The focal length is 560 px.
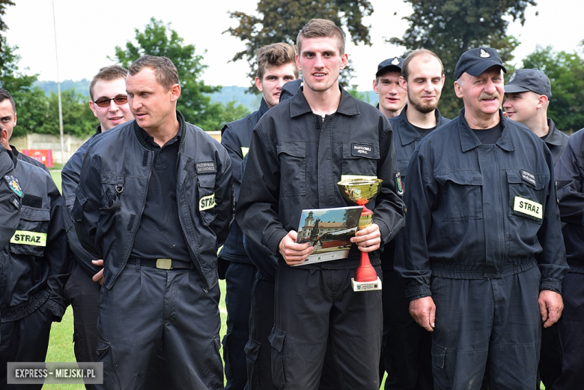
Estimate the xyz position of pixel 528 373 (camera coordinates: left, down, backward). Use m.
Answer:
(-1.50, 1.13, -3.58)

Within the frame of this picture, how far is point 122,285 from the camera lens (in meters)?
3.47

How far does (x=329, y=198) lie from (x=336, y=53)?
91 centimetres

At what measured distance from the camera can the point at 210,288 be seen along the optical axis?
12.0 feet

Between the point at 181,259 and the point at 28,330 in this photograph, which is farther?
the point at 28,330

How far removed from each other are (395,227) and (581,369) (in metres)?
1.88

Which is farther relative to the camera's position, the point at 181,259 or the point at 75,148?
the point at 75,148

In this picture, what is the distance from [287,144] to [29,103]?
44.4m

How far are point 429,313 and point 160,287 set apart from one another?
173 cm

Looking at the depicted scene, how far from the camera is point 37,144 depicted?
57031 mm

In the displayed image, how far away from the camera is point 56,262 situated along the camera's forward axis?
442 centimetres

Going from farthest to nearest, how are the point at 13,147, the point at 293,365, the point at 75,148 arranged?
the point at 75,148, the point at 13,147, the point at 293,365

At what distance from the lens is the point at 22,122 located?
1713 inches

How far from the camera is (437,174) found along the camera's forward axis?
377 cm

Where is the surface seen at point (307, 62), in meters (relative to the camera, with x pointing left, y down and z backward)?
(-0.10, -0.82, -3.49)

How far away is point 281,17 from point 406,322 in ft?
87.7

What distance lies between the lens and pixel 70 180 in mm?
4285

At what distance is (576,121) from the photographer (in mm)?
39188

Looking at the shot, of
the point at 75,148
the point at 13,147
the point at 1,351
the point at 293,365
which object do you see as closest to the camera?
the point at 293,365

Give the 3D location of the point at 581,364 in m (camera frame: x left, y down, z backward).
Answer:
(-2.09, 1.22, -4.07)

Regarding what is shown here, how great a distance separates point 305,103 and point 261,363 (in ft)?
5.91

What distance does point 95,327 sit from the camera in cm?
416
